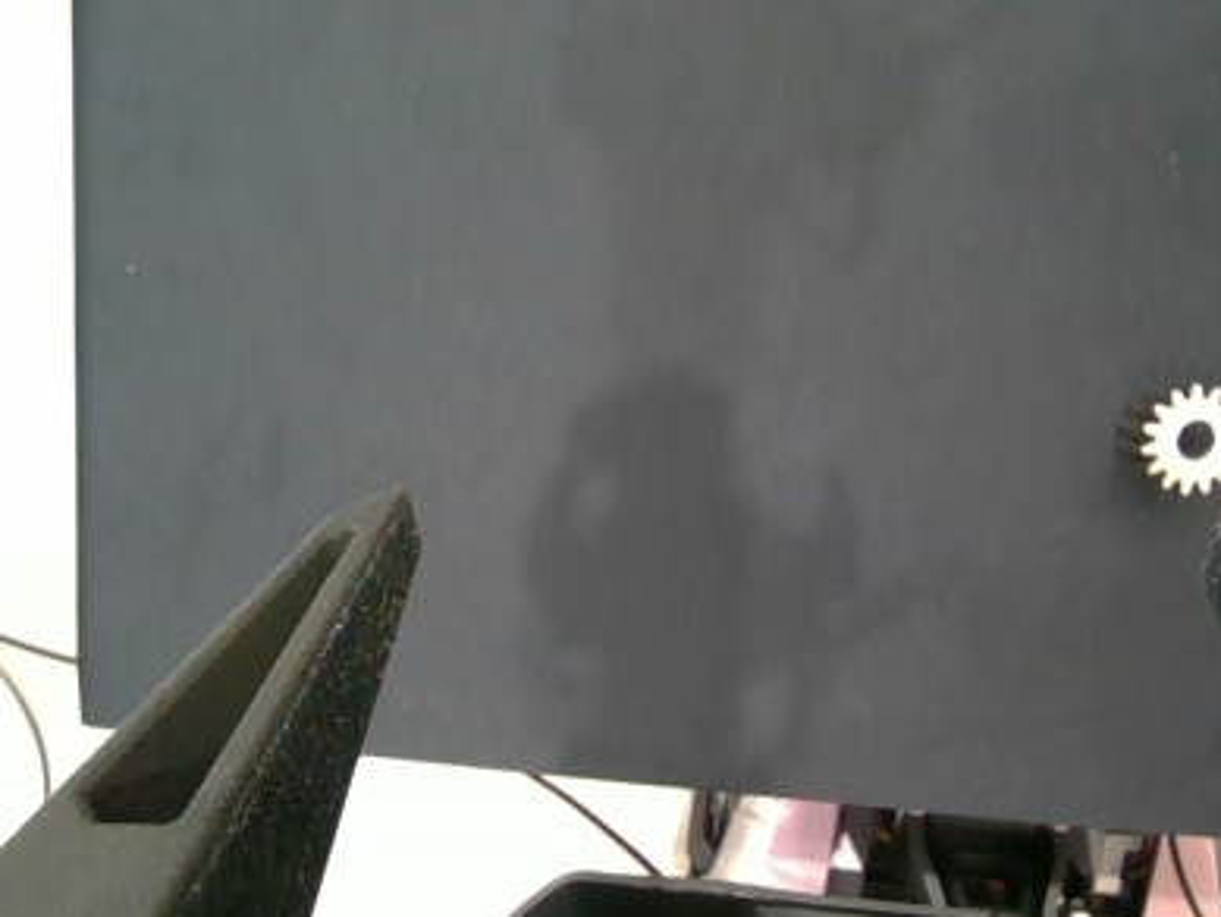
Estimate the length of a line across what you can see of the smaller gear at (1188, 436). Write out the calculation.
Physical size: about 4.1 cm
Endpoints: (1164, 396), (1217, 485)
Size in the image = sqrt((1217 - 1164)^2 + (485 - 396)^2) = 104 px
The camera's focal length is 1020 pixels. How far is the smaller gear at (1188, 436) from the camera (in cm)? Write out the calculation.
Depth = focal length * physical size / size in the image = 1020 * 4.1 / 104 = 40.2 cm
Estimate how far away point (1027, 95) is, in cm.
38.7
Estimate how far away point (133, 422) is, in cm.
39.5
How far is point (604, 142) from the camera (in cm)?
38.4
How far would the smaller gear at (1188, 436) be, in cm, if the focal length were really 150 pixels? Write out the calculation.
Depth = focal length * physical size / size in the image = 150 * 4.1 / 104 = 5.9 cm
